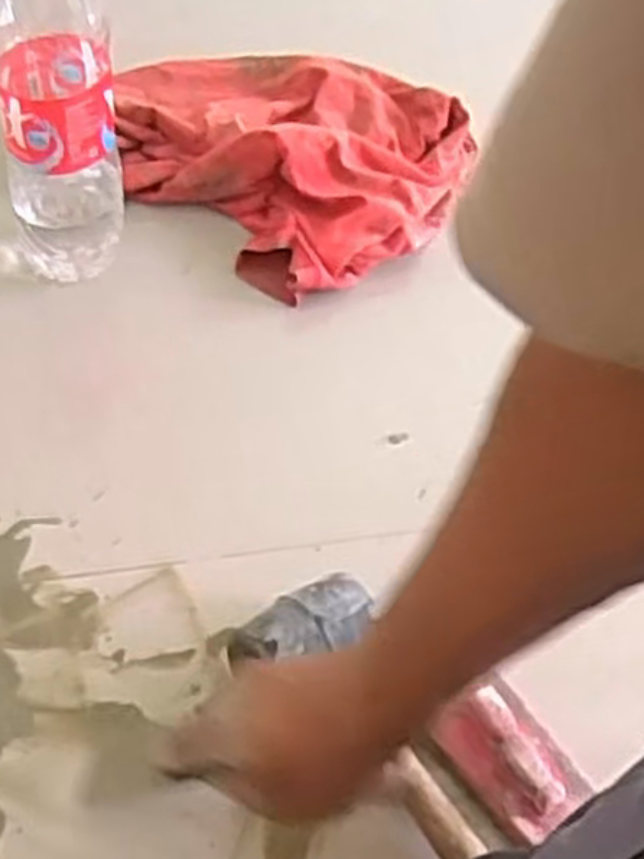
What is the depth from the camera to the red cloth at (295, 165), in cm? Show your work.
Edges: (118, 147), (478, 149)
True span across the line of sight ≈ 31.8 cm
Span in pixels = √((478 − 118)² + (149 − 147)²) = 360 px
Focal length ≈ 1120 px
Distance from the camera = focal length × true span ÷ span in pixels = 1120 × 31.8 ÷ 360 = 98.9 cm
